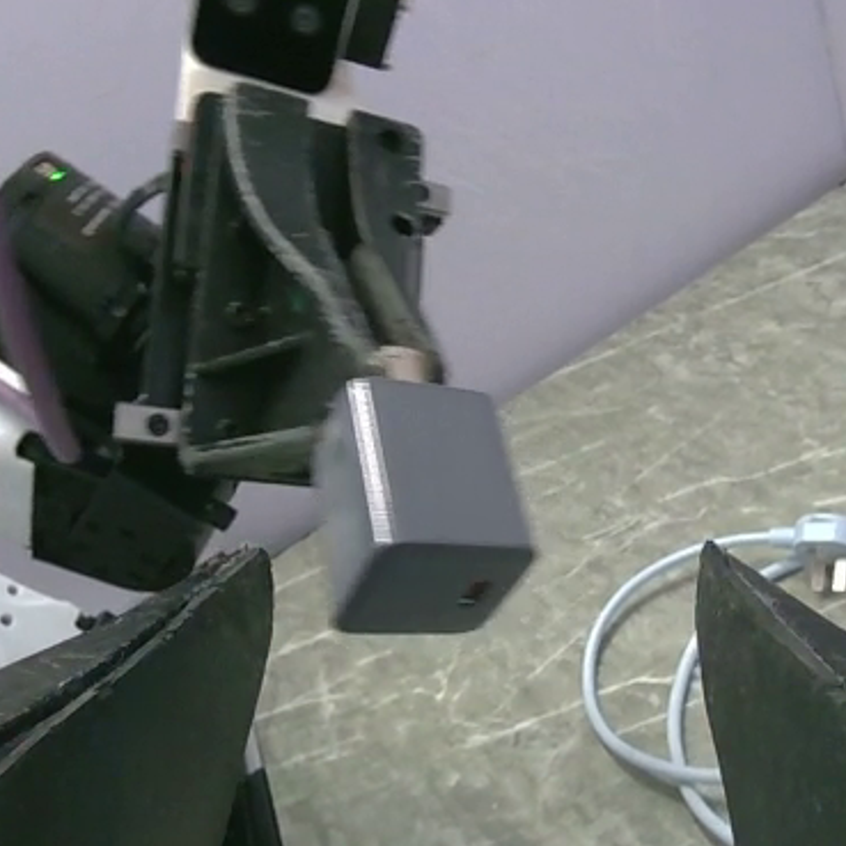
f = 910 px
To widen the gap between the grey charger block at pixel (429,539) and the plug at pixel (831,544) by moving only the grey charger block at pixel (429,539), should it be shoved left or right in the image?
Left
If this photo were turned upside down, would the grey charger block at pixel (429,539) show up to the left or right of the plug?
Right
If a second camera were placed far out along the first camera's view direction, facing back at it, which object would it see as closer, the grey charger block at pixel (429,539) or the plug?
The plug
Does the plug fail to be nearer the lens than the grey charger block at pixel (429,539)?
Yes
